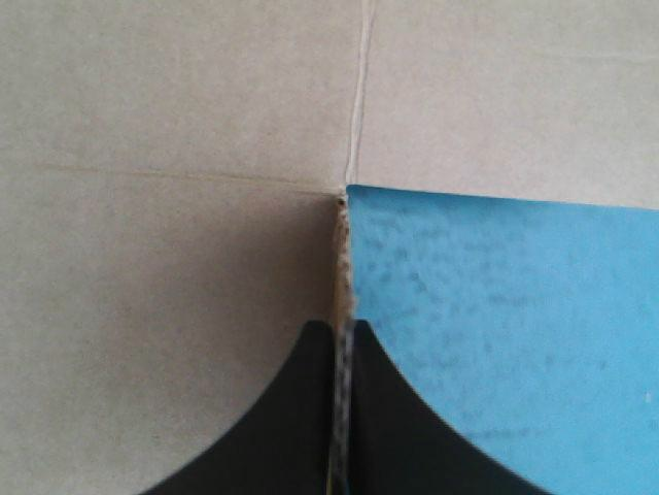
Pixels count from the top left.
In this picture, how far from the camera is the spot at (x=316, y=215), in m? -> 0.182 m
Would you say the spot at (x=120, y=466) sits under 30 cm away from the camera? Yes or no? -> yes
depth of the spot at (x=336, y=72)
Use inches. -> 7.1 in
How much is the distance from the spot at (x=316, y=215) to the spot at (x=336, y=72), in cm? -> 5.1 cm
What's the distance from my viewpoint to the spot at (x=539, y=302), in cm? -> 19.3 cm
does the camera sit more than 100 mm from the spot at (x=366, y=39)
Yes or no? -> yes
